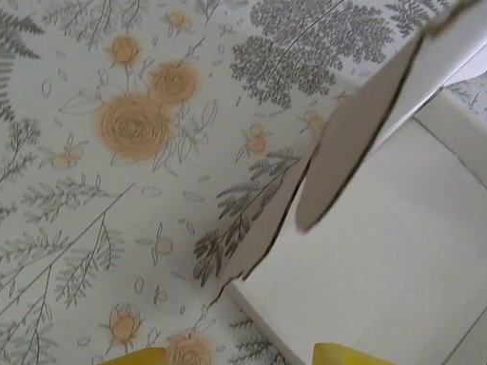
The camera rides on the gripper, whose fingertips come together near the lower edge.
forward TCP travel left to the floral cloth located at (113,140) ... 16 cm
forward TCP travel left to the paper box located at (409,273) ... 13 cm
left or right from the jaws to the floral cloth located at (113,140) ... left
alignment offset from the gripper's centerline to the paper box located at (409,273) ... 11 cm right / 6 cm down
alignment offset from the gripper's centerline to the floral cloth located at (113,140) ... 8 cm left / 2 cm up
